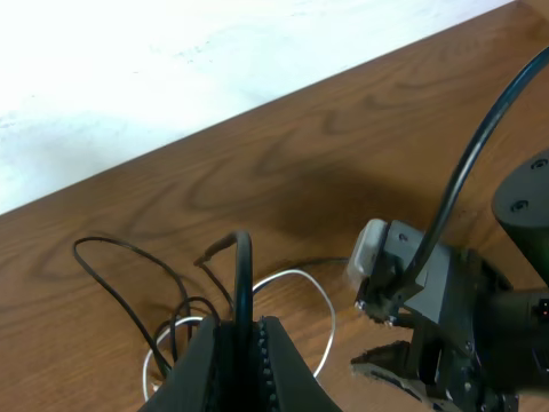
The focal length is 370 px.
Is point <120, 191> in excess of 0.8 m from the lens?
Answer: Nope.
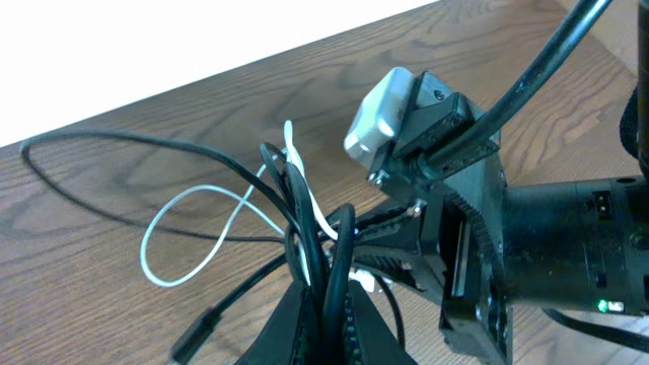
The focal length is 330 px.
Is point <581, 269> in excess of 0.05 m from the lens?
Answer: Yep.
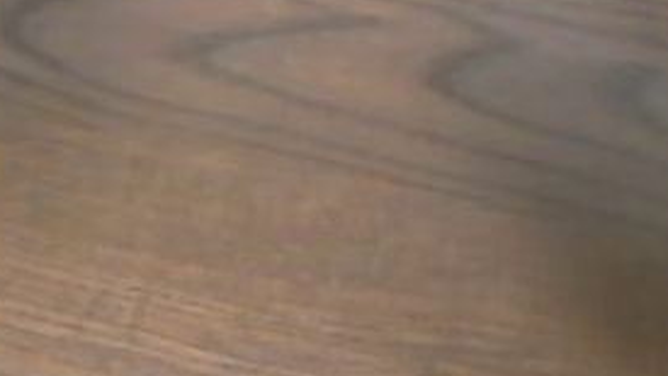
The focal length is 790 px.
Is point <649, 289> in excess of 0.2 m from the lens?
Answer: Yep.
